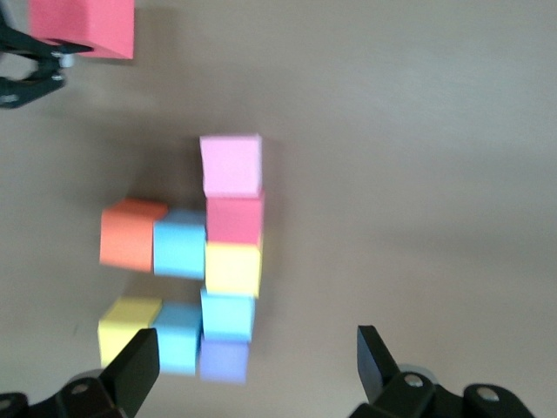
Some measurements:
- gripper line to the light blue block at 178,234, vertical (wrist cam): up: 0.5 centimeters
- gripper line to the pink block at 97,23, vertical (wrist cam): up: 21.8 centimeters
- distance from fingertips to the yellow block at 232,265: 23.9 centimeters
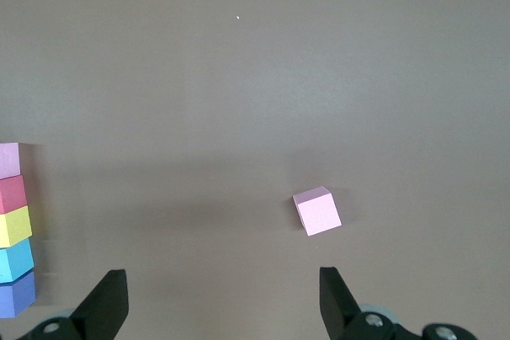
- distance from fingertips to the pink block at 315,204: 41.1 centimeters
